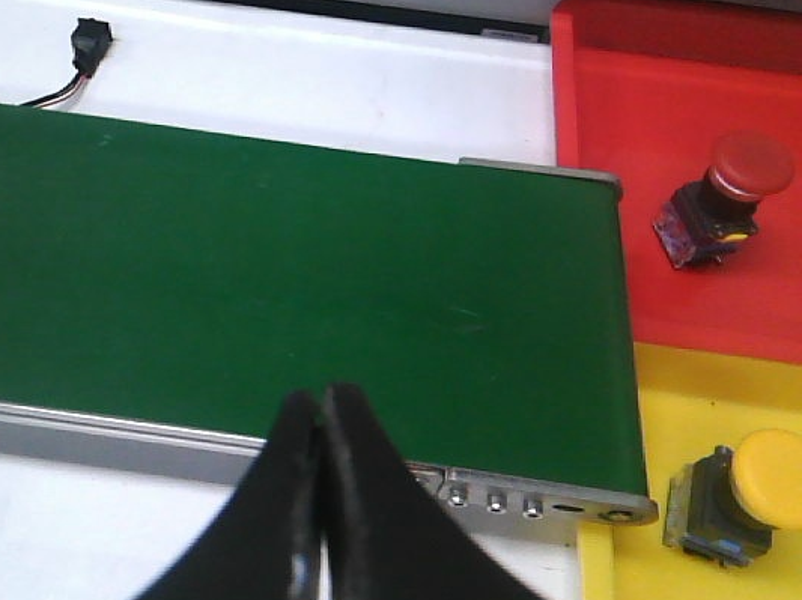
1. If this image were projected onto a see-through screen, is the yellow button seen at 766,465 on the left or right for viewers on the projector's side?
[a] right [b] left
[a]
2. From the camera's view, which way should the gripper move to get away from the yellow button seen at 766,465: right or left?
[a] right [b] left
[b]
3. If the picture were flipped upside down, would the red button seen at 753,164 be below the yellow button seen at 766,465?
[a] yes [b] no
[a]
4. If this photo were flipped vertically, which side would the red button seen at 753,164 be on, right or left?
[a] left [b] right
[b]
